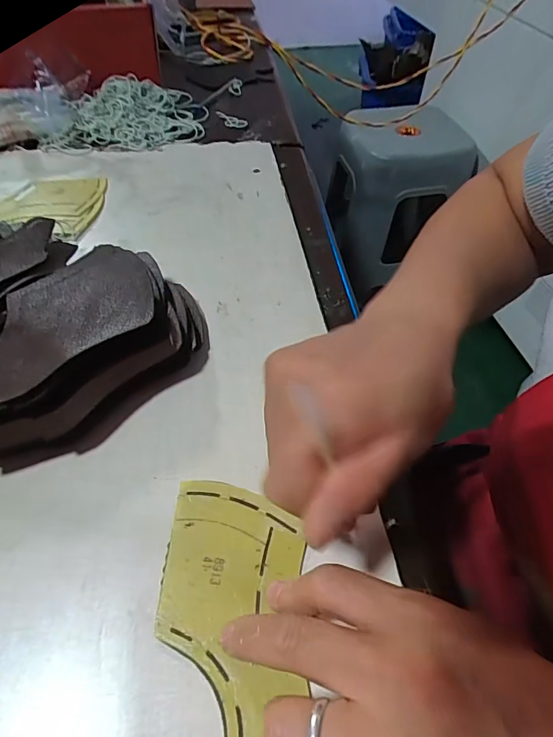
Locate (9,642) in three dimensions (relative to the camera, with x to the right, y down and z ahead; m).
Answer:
(-0.125, 0.128, 0.205)

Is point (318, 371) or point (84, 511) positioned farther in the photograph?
point (84, 511)

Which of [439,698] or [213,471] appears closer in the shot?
[439,698]

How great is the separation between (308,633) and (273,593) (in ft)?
0.162

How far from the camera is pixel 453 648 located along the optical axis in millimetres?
154

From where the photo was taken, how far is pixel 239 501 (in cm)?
24.4

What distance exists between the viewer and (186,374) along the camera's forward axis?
11.80 inches

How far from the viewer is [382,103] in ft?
4.241

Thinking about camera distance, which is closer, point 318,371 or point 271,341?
point 318,371

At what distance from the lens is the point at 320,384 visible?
172 millimetres

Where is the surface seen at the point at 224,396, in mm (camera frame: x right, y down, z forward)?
(-35, 19, 296)

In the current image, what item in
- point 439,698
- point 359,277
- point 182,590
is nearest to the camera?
point 439,698

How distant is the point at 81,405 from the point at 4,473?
59mm

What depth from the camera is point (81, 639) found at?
0.205 metres

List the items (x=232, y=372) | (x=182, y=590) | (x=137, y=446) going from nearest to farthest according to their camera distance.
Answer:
1. (x=182, y=590)
2. (x=137, y=446)
3. (x=232, y=372)

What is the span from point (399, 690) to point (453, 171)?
1.328 meters

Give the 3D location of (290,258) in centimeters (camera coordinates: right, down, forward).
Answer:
(1.2, -9.5, 38.1)

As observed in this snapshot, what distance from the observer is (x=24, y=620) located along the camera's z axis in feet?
0.689

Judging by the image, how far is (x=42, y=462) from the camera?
26.1cm

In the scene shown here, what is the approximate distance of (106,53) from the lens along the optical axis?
600 millimetres

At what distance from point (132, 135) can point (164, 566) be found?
0.479 meters

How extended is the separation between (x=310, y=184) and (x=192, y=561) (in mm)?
396

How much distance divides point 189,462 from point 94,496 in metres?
0.055
